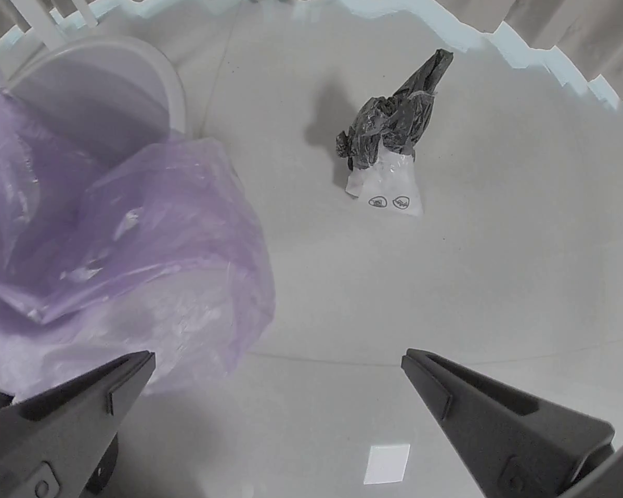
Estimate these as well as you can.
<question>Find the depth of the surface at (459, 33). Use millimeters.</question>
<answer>Around 483 mm.</answer>
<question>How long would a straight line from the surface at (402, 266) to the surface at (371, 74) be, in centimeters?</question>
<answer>Around 33.9 cm.</answer>
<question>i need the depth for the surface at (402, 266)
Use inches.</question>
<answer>Around 14.4 in.</answer>
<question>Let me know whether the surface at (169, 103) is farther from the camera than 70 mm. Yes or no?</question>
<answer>Yes.</answer>
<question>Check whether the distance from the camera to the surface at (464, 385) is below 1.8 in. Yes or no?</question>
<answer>No.</answer>
